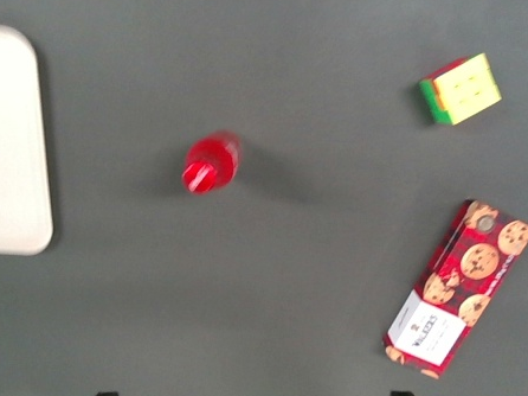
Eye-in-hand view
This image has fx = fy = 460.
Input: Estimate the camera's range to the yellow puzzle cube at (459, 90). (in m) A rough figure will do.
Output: About 0.50 m
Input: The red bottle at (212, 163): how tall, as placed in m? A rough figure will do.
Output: About 0.18 m
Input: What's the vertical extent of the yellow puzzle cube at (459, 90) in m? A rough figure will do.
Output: About 0.05 m
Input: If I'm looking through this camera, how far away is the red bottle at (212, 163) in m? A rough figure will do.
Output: About 0.42 m
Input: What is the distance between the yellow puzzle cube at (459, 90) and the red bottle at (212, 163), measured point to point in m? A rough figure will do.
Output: About 0.29 m
